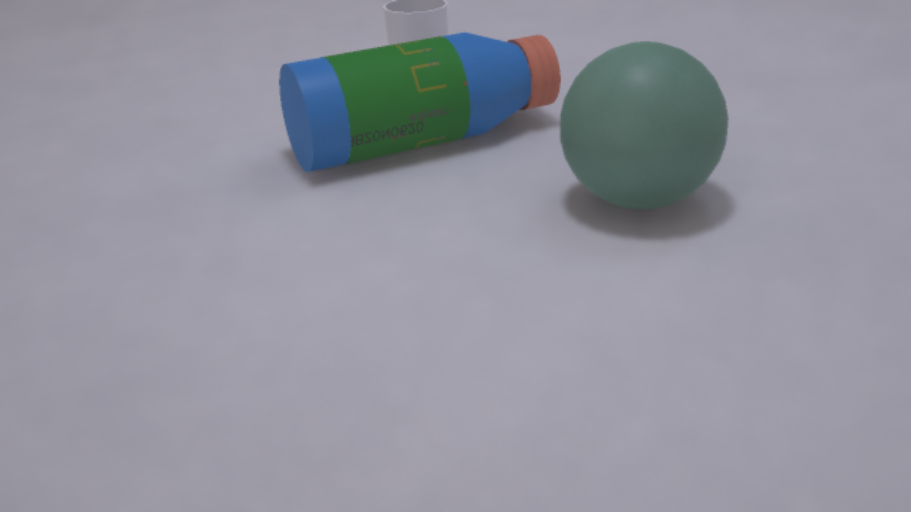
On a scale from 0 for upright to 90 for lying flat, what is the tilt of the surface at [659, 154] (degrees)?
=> 1
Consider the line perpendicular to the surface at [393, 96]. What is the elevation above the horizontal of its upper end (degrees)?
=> 24
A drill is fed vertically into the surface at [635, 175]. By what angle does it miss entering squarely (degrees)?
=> 77
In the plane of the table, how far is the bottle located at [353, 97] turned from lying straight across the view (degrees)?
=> 24
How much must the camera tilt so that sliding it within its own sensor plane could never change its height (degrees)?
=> 62
